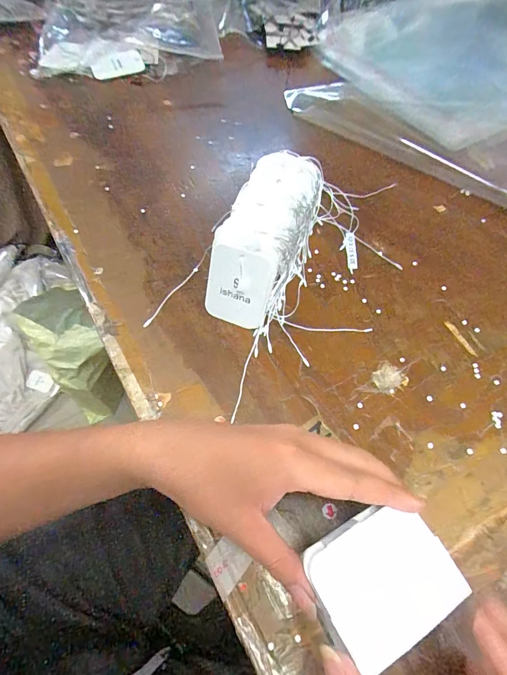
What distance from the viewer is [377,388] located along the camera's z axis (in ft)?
0.977

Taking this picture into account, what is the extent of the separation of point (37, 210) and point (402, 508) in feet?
3.668

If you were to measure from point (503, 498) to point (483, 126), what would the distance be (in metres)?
0.462

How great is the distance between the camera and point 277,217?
1.002 ft

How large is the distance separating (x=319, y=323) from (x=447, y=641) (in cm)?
23.0

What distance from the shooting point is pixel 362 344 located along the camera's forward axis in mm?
316

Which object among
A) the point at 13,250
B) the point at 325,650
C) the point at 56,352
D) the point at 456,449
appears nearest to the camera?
the point at 325,650

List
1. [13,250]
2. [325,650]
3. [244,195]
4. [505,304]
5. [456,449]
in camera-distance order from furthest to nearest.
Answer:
[13,250] > [505,304] > [244,195] > [456,449] > [325,650]

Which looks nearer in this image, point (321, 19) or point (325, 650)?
point (325, 650)

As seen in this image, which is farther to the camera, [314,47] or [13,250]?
[13,250]

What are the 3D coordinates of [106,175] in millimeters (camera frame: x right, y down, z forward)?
(-163, -180, 403)

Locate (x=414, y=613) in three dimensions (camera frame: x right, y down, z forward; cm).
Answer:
(8.1, 13.8, 18.3)

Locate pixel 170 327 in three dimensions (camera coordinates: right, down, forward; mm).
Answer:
(-72, -9, 319)

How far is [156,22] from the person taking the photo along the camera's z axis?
0.524 meters

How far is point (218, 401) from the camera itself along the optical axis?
288 mm

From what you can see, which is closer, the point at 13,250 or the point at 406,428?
the point at 406,428

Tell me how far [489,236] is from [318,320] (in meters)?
0.222

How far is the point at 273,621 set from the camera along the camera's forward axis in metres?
0.223

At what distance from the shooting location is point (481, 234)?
0.385 m

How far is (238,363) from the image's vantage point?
30.3 centimetres

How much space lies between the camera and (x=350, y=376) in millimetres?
301

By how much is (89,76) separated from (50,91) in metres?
0.065

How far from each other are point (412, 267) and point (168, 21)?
514mm
